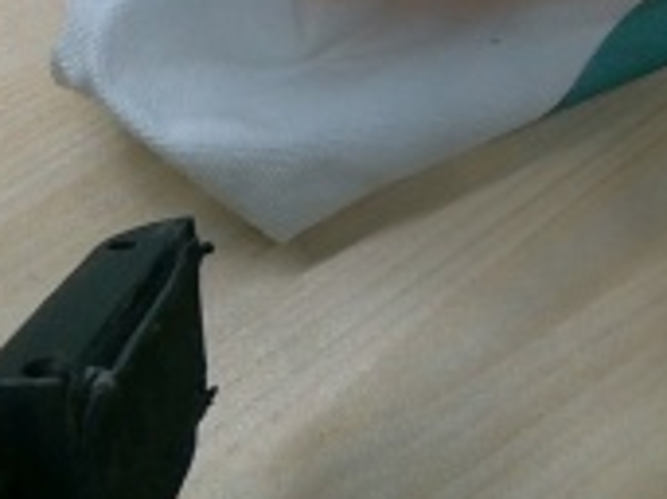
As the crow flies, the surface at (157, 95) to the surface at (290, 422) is 5.7 cm.
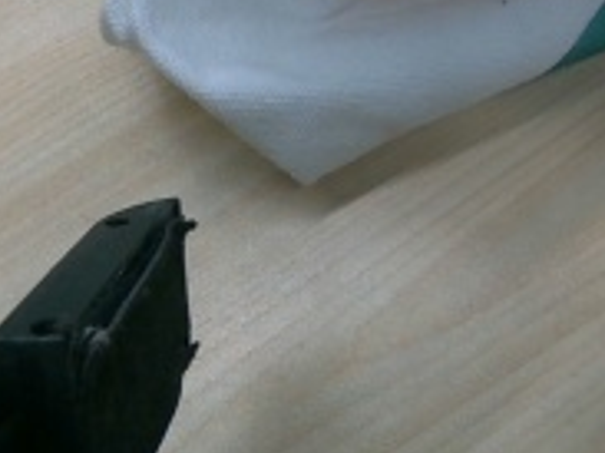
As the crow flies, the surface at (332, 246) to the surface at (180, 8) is 5.2 cm.
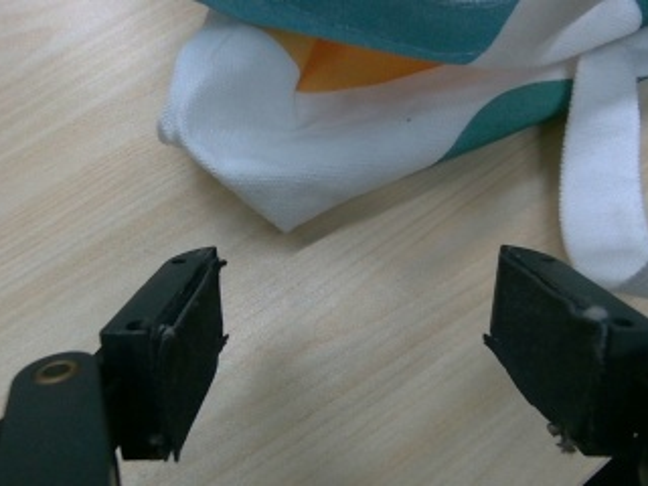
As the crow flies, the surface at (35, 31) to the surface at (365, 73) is 14.2 cm.
